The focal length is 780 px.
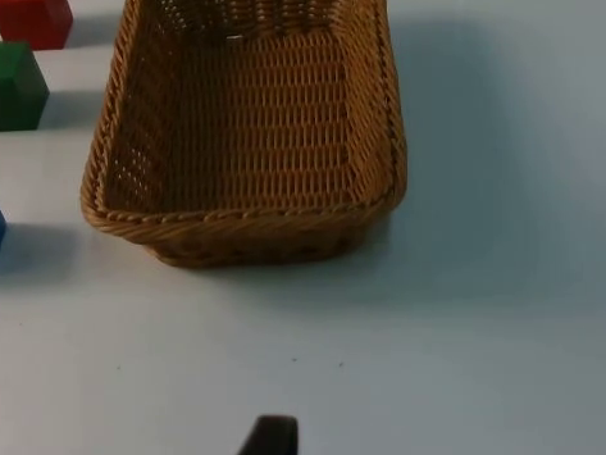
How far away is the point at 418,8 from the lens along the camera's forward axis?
70.7 cm

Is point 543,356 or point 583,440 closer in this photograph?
point 583,440

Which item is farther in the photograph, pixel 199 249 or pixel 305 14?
pixel 305 14

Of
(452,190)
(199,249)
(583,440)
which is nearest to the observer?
(583,440)

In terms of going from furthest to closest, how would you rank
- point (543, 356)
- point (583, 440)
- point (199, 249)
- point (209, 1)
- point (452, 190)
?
point (209, 1) > point (452, 190) > point (199, 249) > point (543, 356) > point (583, 440)

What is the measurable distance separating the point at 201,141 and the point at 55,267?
14.3 cm

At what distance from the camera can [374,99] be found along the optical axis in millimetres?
530

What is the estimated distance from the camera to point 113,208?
0.47m

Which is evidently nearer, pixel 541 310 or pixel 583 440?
pixel 583 440

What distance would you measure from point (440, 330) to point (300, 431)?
10.5 cm

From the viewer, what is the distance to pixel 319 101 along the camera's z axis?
61.4 cm

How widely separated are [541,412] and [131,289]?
263 millimetres

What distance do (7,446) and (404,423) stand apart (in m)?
0.22

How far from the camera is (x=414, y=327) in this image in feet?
1.53

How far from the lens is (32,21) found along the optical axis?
0.68 m

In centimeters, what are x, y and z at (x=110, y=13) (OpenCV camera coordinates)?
(-17.6, -19.6, 73.8)

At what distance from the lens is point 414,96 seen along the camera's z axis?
62.2 centimetres

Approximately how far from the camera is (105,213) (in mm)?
458

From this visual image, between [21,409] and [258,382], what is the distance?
0.447 feet

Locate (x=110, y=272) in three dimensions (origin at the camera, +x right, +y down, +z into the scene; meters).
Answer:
(-0.126, 0.030, 0.519)

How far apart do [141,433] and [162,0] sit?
14.38 inches

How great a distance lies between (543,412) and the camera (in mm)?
422

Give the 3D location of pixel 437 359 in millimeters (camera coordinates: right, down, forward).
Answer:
(79, 77, 451)
